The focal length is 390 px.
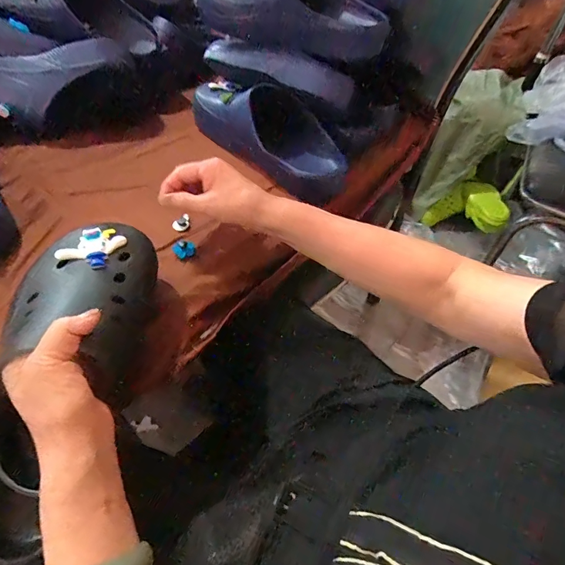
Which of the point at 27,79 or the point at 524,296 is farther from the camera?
the point at 27,79

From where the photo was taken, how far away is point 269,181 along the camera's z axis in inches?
22.02

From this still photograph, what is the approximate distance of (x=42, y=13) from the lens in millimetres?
596

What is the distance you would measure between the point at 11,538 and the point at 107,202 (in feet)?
1.23

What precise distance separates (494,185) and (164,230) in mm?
1291

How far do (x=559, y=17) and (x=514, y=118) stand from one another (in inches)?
18.61

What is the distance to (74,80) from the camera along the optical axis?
578mm

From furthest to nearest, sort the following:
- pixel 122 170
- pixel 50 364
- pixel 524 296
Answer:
pixel 122 170, pixel 524 296, pixel 50 364

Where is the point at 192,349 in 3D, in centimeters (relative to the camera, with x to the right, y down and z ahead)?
(-9.4, 7.0, 40.5)

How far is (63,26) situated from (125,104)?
145 millimetres

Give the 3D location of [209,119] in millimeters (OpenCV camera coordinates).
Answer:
(-114, -256, 609)

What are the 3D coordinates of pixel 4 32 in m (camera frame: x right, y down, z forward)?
(-0.415, -0.373, 0.577)

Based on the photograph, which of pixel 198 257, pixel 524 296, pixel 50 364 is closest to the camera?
pixel 50 364

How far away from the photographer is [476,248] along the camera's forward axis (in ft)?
4.53

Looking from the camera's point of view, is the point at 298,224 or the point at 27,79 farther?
the point at 27,79

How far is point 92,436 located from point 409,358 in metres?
0.96

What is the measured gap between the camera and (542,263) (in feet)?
4.14

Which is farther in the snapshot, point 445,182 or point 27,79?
point 445,182

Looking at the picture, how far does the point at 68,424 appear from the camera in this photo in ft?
0.82

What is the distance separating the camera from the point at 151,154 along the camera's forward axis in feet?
1.87

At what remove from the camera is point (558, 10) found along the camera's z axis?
1.36m

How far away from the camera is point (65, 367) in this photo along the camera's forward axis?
0.27 m

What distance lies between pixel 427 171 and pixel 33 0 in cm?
116.1
